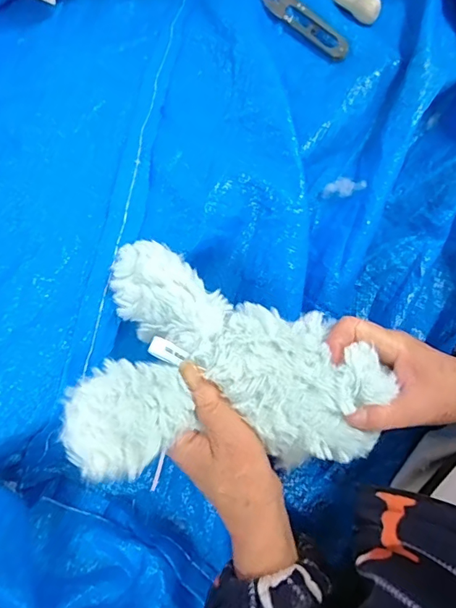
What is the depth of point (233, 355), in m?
0.247
